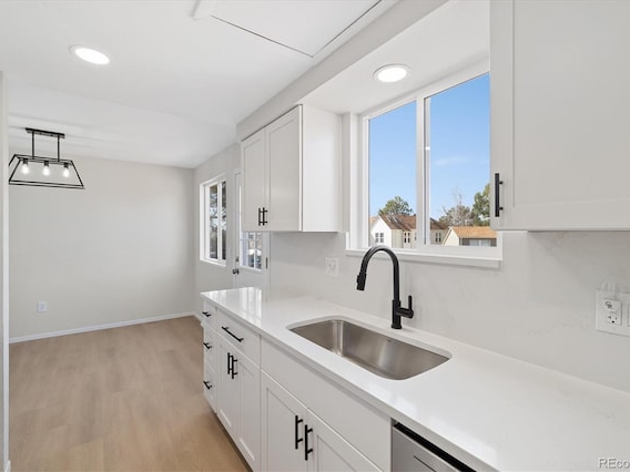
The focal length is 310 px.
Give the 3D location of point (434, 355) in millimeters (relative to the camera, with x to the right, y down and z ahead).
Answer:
(502, 501, 1282)

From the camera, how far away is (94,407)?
2.42 metres

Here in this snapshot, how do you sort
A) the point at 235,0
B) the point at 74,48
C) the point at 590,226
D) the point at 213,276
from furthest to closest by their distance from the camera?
the point at 213,276 > the point at 74,48 > the point at 235,0 > the point at 590,226

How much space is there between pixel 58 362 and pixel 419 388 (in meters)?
3.91

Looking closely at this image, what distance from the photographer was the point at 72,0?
123 cm

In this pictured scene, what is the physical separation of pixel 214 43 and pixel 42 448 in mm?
2673

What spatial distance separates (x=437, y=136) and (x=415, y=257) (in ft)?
2.04

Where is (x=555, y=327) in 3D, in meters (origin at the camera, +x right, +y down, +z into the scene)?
(0.81, 0.31, 1.03)

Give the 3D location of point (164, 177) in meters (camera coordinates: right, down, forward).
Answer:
(-2.32, -0.90, 4.71)

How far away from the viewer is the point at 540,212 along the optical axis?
812mm

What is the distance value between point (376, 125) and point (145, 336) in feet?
12.9

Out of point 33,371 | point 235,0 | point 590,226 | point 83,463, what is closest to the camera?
point 590,226

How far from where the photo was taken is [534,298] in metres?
1.08

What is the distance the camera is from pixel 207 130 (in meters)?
3.12

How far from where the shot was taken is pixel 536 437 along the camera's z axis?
28.0 inches

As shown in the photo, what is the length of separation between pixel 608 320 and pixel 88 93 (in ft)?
9.67

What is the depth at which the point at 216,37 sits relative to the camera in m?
1.47

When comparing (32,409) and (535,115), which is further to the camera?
(32,409)

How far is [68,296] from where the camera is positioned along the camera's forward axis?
4.09 meters

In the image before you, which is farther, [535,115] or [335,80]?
[335,80]

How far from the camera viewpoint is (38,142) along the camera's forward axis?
3.47 metres

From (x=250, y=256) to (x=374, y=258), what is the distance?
2061 mm

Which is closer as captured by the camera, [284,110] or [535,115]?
[535,115]
